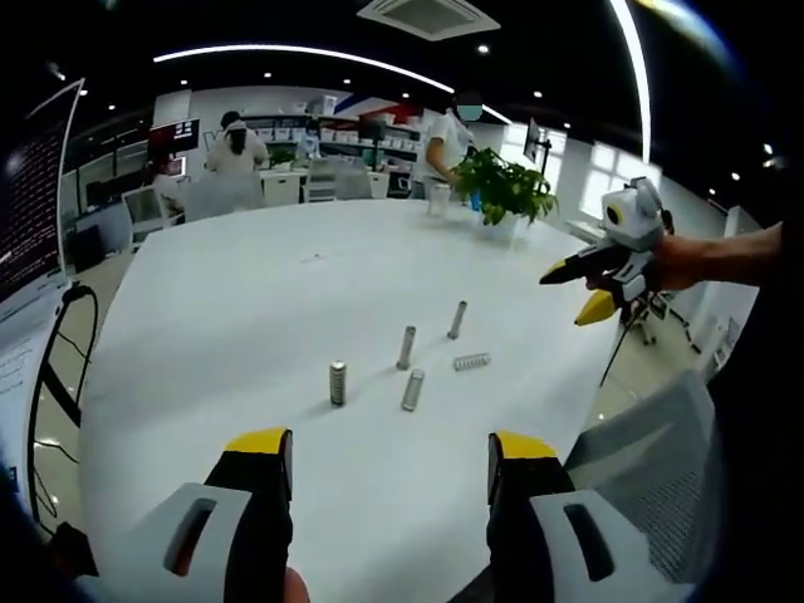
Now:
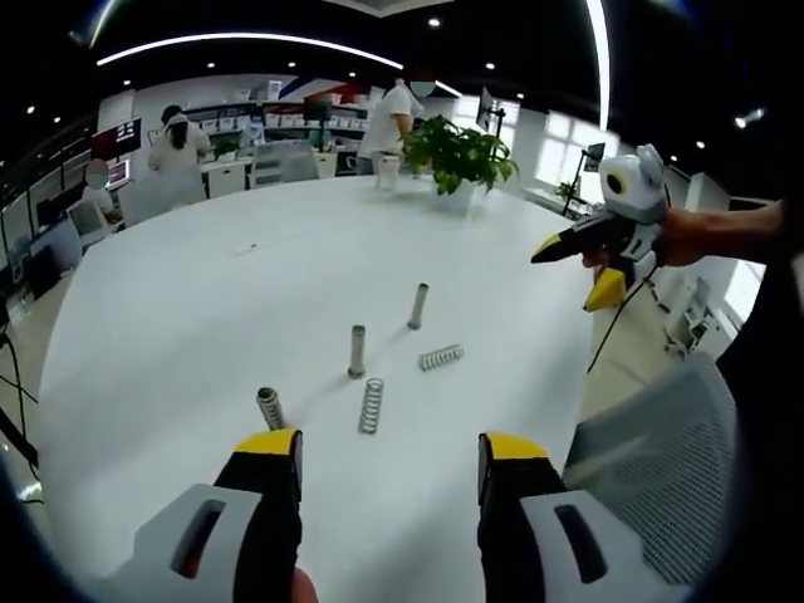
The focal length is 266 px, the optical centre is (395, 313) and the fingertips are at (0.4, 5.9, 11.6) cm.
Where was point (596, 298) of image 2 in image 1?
[585, 314]
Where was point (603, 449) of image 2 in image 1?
[602, 452]
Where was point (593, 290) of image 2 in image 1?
[584, 308]
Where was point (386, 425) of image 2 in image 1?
[423, 412]
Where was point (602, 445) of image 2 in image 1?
[603, 450]
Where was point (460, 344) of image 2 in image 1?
[488, 353]
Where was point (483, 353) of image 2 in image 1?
[508, 362]
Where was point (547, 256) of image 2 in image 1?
[554, 279]
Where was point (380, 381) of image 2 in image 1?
[422, 372]
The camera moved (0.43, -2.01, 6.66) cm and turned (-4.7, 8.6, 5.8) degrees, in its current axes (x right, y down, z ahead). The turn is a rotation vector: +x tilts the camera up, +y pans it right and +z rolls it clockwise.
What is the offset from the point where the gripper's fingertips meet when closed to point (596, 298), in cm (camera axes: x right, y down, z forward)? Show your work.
Match in image 1: (585, 314)
Lens distortion: too large to triangulate
Depth ≈ 17.8 cm
Right of the camera ≈ 17.1 cm
Down from the camera ≈ -1.3 cm
From the fingertips = (right, down, depth) − fingertips = (17.1, -1.3, 17.8) − (0.4, 5.9, 11.6) = (16.7, -7.2, 6.2) cm
Between the fingers? no
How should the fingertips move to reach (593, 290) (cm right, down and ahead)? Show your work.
Match in image 1: (584, 308)
Lens distortion: too large to triangulate
Depth ≈ 18.4 cm
Right of the camera ≈ 17.3 cm
Down from the camera ≈ -2.0 cm
From the fingertips = (right, down, depth) − fingertips = (17.3, -2.0, 18.4) − (0.4, 5.9, 11.6) = (16.9, -7.9, 6.8) cm
Between the fingers? no
